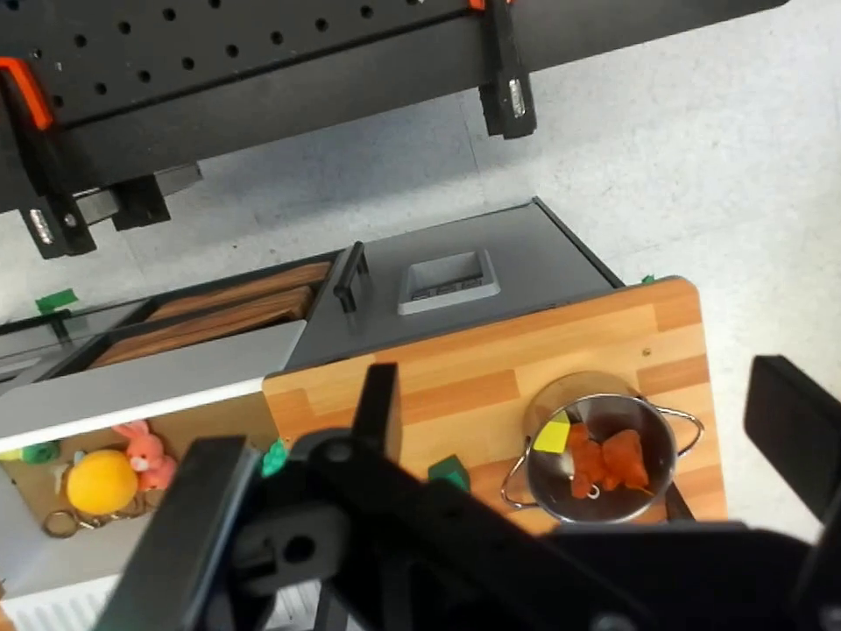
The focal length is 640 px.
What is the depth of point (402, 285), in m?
0.746
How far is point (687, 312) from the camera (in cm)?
56.9
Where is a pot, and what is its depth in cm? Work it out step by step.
Position in the image: (602, 404)
Edge pixels: (523, 420), (664, 492)
Apparent size = sqrt((664 - 523)**2 + (492 - 420)**2) = 158 px
Physical size ~ 14.0 cm
Distance from the camera = focal length * physical size / apparent size = 640 * 14.0 / 158 = 56.7 cm
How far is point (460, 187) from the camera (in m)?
1.048
